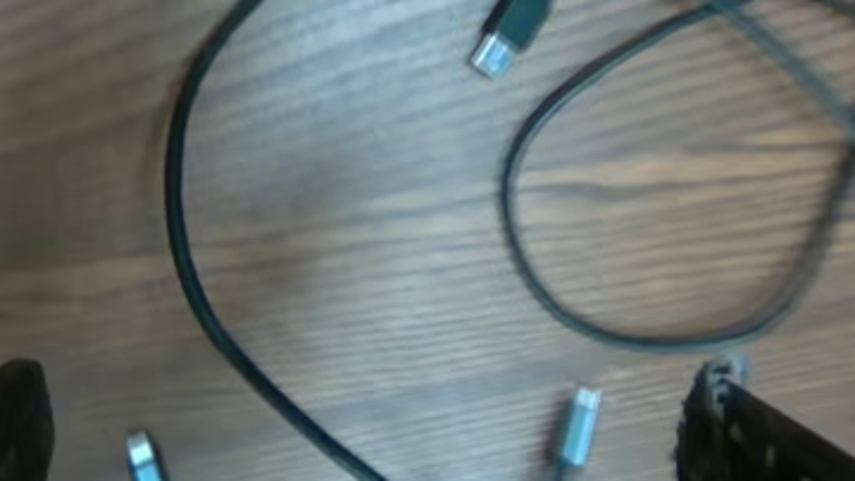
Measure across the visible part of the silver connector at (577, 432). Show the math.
Real size: about 2.9 cm
Endpoints: (570, 466), (587, 389)
Size in the image = sqrt((587 - 570)^2 + (466 - 389)^2) = 79 px
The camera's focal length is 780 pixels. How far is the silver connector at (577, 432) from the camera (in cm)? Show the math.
Distance from the camera = focal length * real size / size in the image = 780 * 2.9 / 79 = 28.6 cm
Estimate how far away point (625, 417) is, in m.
0.305
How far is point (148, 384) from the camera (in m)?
0.277
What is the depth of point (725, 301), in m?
0.306
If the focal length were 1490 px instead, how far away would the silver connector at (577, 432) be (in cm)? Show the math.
Distance from the camera = focal length * real size / size in the image = 1490 * 2.9 / 79 = 54.7 cm
